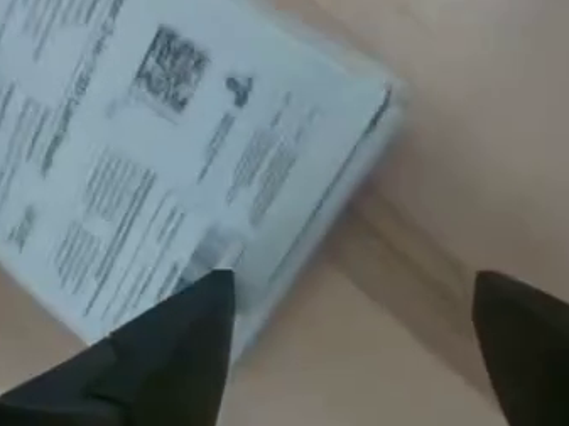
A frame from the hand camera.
Measured left/right from the fingertips, the white packet at (x=139, y=132) sits 50 mm left.
The white packet at (x=139, y=132) lies at roughly 131 mm from the camera.
